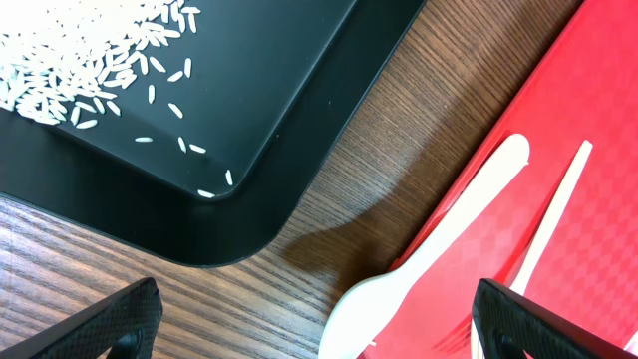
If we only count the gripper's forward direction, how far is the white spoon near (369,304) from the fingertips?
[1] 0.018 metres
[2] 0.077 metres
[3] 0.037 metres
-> [3]
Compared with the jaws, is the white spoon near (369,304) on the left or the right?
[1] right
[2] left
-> [1]
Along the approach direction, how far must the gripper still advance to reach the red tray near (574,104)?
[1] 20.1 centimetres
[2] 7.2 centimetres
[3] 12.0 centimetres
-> [3]
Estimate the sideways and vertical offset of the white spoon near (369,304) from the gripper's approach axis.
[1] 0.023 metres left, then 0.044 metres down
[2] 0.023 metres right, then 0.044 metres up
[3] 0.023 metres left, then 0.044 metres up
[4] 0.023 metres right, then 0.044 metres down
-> [4]
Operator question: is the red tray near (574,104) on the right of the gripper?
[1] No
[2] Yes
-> [2]
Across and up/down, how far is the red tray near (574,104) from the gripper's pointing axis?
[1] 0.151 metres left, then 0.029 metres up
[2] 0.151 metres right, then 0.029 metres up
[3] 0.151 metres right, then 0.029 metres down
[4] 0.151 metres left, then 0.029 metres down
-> [2]
